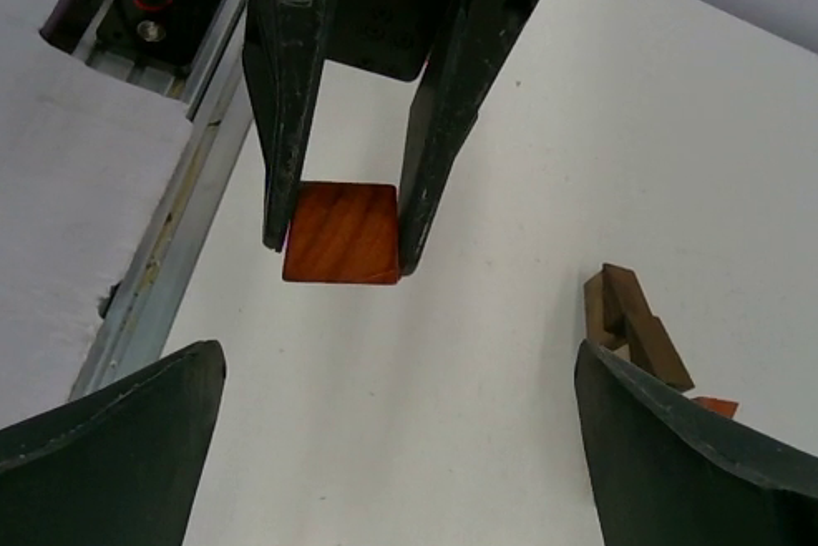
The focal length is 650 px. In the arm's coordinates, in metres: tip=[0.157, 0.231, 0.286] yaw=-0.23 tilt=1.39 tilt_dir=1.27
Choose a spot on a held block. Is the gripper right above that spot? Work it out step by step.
Held block: at (344, 233)
Spot straight below the gripper: (251, 522)
Offset right in the image ≈ -0.011 m, after correcting for the viewing angle (in raw pixels, the point is right of the landing spot)
Offset up in the image ≈ 0.042 m
Image right, in the arm's axes = (cos(yaw), sin(yaw)) = (cos(-0.23), sin(-0.23)) = (0.974, -0.228)
Image up, in the arm's axes = (-sin(yaw), cos(yaw)) = (0.228, 0.974)
Move = offset right · image right + offset up · image up = -0.011 · (0.974, -0.228) + 0.042 · (0.228, 0.974) = (-0.001, 0.043) m
New position = tip + move = (0.157, 0.231) + (-0.001, 0.043) = (0.156, 0.274) m
Distance to move = √((-0.001)² + 0.043²) = 0.043 m
Lined up (within 0.02 m)? 0.043 ≥ 0.02, so no
